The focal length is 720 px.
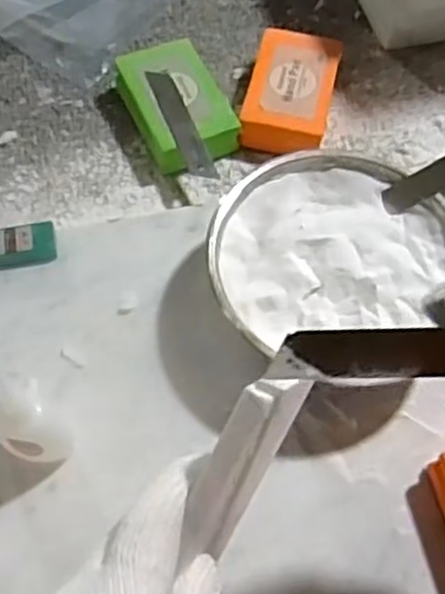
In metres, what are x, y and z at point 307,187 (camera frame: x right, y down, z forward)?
(0.052, -0.068, 0.449)

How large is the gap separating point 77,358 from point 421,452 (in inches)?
7.96

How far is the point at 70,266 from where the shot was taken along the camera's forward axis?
1.504 feet

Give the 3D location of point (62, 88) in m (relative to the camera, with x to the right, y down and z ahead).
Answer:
(-0.122, -0.159, 0.536)

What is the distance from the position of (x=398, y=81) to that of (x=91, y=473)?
37.0cm

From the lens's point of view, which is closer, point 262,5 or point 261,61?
point 261,61

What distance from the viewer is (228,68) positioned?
1.818 feet

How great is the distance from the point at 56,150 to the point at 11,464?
228 mm

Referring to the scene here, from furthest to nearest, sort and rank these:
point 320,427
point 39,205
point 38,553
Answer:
point 39,205, point 320,427, point 38,553

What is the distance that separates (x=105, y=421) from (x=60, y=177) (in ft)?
0.597

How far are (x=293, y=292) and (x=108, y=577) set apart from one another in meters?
0.200

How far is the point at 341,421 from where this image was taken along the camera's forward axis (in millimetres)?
422

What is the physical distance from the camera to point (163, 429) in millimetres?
413

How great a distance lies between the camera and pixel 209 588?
0.296 m

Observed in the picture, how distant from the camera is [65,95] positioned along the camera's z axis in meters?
0.533

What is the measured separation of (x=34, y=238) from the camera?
1.492ft

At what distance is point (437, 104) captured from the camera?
1.793 feet

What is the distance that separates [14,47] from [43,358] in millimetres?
271

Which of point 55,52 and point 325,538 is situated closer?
point 325,538

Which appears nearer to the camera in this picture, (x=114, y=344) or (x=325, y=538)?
(x=325, y=538)

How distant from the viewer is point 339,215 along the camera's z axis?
0.438 meters

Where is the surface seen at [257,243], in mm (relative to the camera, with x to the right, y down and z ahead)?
(20, -31, 426)

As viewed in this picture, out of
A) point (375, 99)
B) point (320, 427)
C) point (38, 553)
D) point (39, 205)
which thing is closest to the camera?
point (38, 553)
